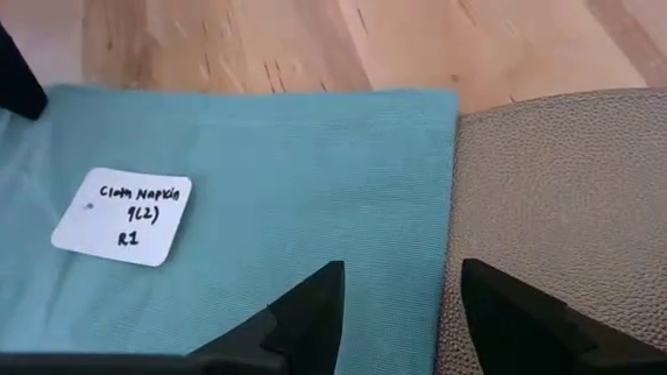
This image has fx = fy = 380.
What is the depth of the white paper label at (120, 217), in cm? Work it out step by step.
Physical span ≈ 3.6 cm
Edges: (112, 258), (129, 172)
Span in the image = √((129 - 112)² + (258 - 172)²) = 88 px
Depth = focal length · physical span / span in the image = 380 · 3.6 / 88 = 15.5 cm
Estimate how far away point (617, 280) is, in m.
0.108
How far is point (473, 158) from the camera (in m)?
0.131
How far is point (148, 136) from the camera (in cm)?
16.4
